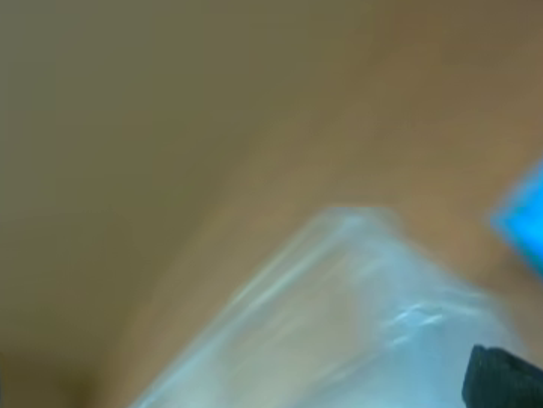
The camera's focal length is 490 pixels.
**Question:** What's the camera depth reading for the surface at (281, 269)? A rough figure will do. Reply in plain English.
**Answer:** The range from the camera to the surface at (281, 269) is 0.52m.

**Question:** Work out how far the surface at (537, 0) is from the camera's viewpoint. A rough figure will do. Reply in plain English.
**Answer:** The surface at (537, 0) appears at a camera distance of 0.35m.

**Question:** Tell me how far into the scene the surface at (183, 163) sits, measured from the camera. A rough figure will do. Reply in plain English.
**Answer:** The surface at (183, 163) lies at roughly 0.71m from the camera.

